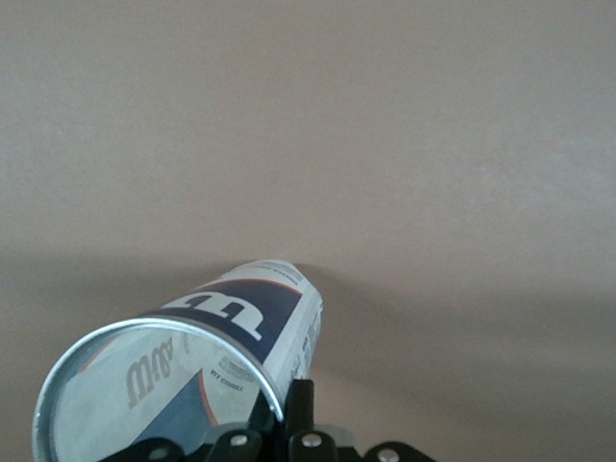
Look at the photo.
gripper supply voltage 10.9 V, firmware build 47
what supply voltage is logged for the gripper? The gripper's supply voltage is logged as 10.9 V.
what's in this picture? A cylindrical can with a white and dark blue label and a silver rim, next to black gripper parts, against a plain beige-grey background.
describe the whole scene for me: A can with a white and navy label sits tilted at the lower left, its round silver-rimmed end facing the camera. Black gripper parts with metal screws come in along the bottom edge. The rest is a plain beige-grey surface with soft shadows.
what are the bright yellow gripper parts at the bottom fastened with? They're black, not yellow; metal screws
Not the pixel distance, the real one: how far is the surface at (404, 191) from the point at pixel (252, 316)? 8.3 inches
